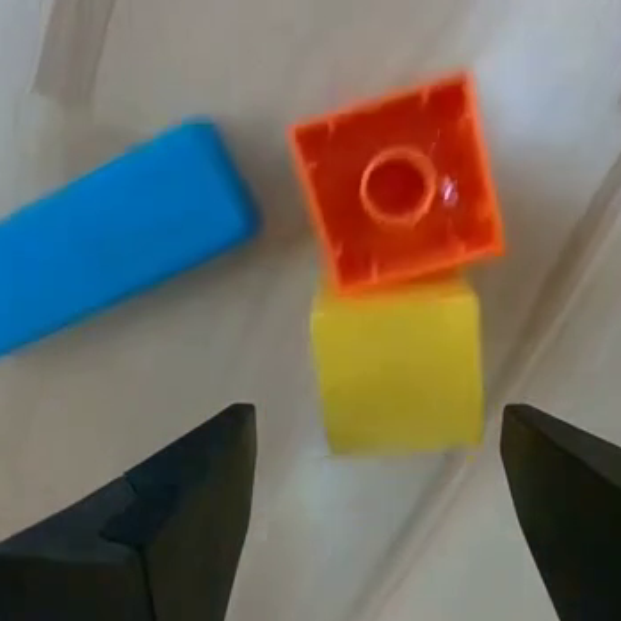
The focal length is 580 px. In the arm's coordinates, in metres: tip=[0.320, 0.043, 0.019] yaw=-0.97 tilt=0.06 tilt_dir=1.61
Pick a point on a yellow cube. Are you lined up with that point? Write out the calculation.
Yellow cube: pixel (399, 372)
Spot straight below the gripper: (382, 426)
Offset right in the picture ~ 0.003 m
Offset up in the picture ~ 0.011 m
Picture right, in the arm's axes = (cos(yaw), sin(yaw)) = (cos(-0.97), sin(-0.97)) = (0.565, -0.825)
Picture up, in the arm's axes = (-sin(yaw), cos(yaw)) = (0.825, 0.565)
Move = offset right * picture right + offset up * picture up = 0.003 * (0.565, -0.825) + 0.011 * (0.825, 0.565) = (0.011, 0.004) m
Target = tip + move = (0.320, 0.043) + (0.011, 0.004) = (0.331, 0.047) m
Length of the move = sqrt(0.011**2 + 0.004**2) = 0.012 m
Lined up (within 0.02 m)? 0.012 < 0.02, so yes
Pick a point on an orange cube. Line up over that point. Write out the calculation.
Orange cube: pixel (395, 180)
Spot straight below the gripper: (382, 426)
Offset right in the picture ~ 0.002 m
Offset up in the picture ~ 0.045 m
Picture right, in the arm's axes = (cos(yaw), sin(yaw)) = (cos(-0.97), sin(-0.97)) = (0.565, -0.825)
Picture up, in the arm's axes = (-sin(yaw), cos(yaw)) = (0.825, 0.565)
Move = offset right * picture right + offset up * picture up = 0.002 * (0.565, -0.825) + 0.045 * (0.825, 0.565) = (0.038, 0.024) m
Target = tip + move = (0.320, 0.043) + (0.038, 0.024) = (0.358, 0.067) m
Length of the move = sqrt(0.038**2 + 0.024**2) = 0.045 m
Lined up to begin with (within 0.02 m)? 0.045 >= 0.02, so no
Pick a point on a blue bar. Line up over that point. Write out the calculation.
Blue bar: pixel (75, 242)
Spot straight below the gripper: (382, 426)
Offset right in the picture ~ -0.061 m
Offset up in the picture ~ 0.033 m
Picture right, in the arm's axes = (cos(yaw), sin(yaw)) = (cos(-0.97), sin(-0.97)) = (0.565, -0.825)
Picture up, in the arm's axes = (-sin(yaw), cos(yaw)) = (0.825, 0.565)
Move = offset right * picture right + offset up * picture up = -0.061 * (0.565, -0.825) + 0.033 * (0.825, 0.565) = (-0.007, 0.069) m
Target = tip + move = (0.320, 0.043) + (-0.007, 0.069) = (0.313, 0.112) m
Length of the move = sqrt((-0.007)**2 + 0.069**2) = 0.069 m
Lined up to begin with (within 0.02 m)? 0.069 >= 0.02, so no
